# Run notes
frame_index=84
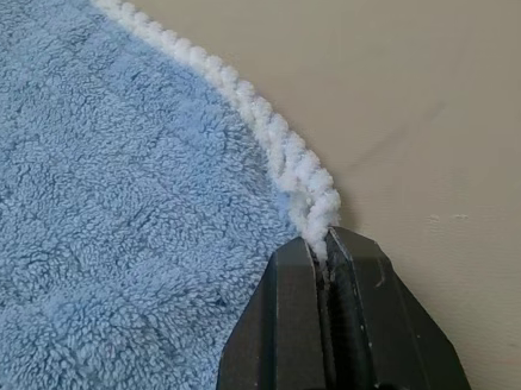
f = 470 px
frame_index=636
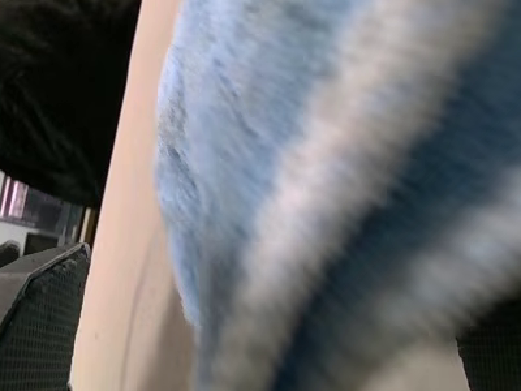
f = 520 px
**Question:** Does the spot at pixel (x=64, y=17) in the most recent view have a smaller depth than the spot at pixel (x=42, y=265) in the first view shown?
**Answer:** no

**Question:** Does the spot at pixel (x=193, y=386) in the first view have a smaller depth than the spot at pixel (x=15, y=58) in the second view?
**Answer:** yes

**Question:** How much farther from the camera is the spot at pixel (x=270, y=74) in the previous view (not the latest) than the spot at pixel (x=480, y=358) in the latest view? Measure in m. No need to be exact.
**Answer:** 0.05

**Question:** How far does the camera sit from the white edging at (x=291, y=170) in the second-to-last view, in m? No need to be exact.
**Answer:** 0.11

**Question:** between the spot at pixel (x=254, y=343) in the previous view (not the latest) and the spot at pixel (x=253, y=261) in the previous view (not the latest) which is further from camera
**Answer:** spot at pixel (x=253, y=261) in the previous view (not the latest)

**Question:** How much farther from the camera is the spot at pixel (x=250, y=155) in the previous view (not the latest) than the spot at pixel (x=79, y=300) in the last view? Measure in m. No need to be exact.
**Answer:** 0.02

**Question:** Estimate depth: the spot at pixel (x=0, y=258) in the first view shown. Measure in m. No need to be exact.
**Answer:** 0.10

